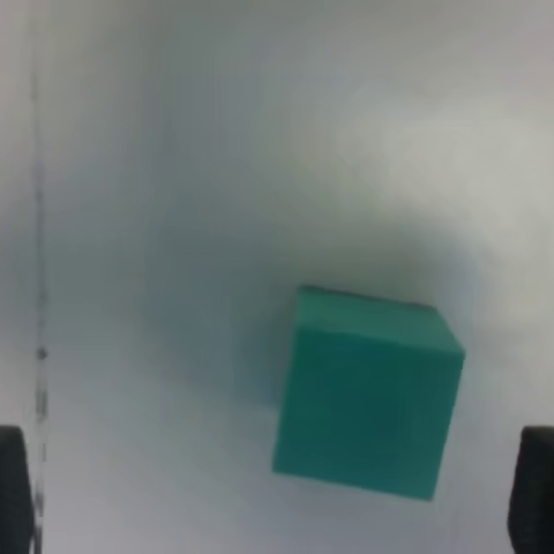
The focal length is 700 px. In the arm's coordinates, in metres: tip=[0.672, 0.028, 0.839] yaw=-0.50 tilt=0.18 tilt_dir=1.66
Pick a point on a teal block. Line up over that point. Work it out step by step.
Teal block: at (374, 374)
Spot straight below the gripper: (290, 347)
Error right in the picture ~ 0.020 m
Error up in the picture ~ -0.006 m
Picture right, in the arm's axes = (cos(yaw), sin(yaw)) = (cos(-0.50), sin(-0.50)) = (0.878, -0.479)
Picture up, in the arm's axes = (-sin(yaw), cos(yaw)) = (0.479, 0.878)
Move = error right * picture right + error up * picture up = 0.020 * (0.878, -0.479) + (-0.006) * (0.479, 0.878) = (0.015, -0.015) m
Goal = tip + move = (0.672, 0.028) + (0.015, -0.015) = (0.687, 0.013) m
Distance to move = sqrt(0.015**2 + (-0.015)**2) = 0.021 m
Already lined up (within 0.02 m)? 0.021 >= 0.02, so no
